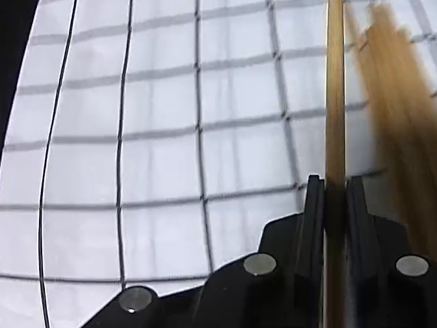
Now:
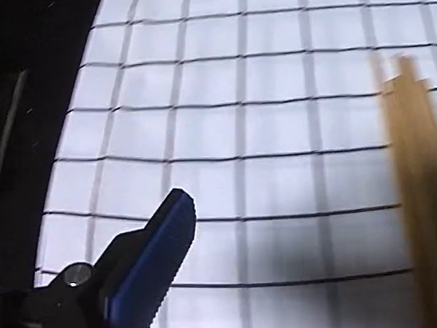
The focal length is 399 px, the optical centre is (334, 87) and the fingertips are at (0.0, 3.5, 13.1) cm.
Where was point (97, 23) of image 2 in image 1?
out of view
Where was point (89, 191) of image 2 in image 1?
[38, 179]
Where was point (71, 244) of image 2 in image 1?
[20, 240]
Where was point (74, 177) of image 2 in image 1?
[21, 165]
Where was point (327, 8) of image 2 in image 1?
out of view
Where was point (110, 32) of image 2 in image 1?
[56, 2]
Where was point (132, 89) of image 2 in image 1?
[80, 62]
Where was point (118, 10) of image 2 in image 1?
out of view
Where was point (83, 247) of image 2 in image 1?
[35, 243]
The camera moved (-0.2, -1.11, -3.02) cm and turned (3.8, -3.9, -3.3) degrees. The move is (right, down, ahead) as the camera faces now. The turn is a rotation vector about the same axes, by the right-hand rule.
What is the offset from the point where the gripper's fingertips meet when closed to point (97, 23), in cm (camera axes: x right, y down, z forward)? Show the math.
Match in image 1: out of view, so can't triangulate
Depth by eye ≈ 28.3 cm
Right of the camera ≈ -19.5 cm
Down from the camera ≈ -5.3 cm
From the fingertips = (right, down, depth) − fingertips = (-19.5, -5.3, 28.3) − (0.0, 3.5, 13.1) = (-19.5, -8.8, 15.2) cm
Would the fingertips close on that exact spot? no
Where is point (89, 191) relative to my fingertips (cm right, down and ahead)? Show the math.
Match in image 1: (38, 179)
Lens distortion: too large to triangulate
Depth by eye ≈ 21.1 cm
Right of the camera ≈ -15.4 cm
Down from the camera ≈ 6.5 cm
From the fingertips = (right, down, depth) − fingertips = (-15.4, 6.5, 21.1) − (0.0, 3.5, 13.1) = (-15.4, 3.0, 8.0) cm
Would the fingertips close on that exact spot? no
